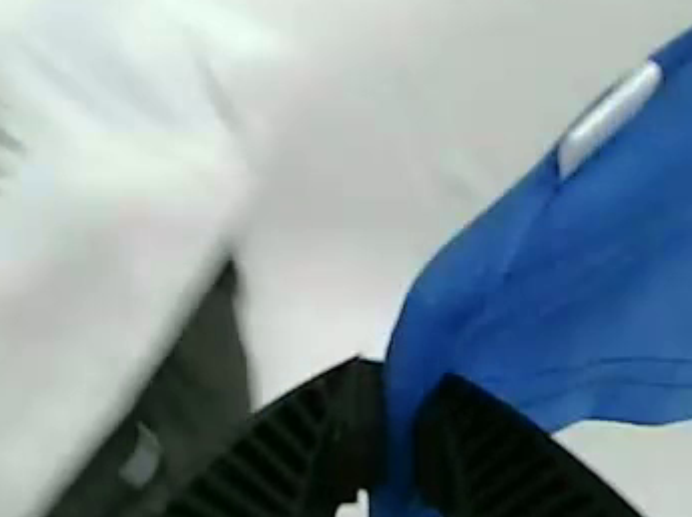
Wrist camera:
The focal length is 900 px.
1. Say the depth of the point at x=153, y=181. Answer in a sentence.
The range from the camera to the point at x=153, y=181 is 36.7 cm.
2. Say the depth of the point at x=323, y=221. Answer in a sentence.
The range from the camera to the point at x=323, y=221 is 36.0 cm.
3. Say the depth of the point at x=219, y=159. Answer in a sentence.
The range from the camera to the point at x=219, y=159 is 36.7 cm.
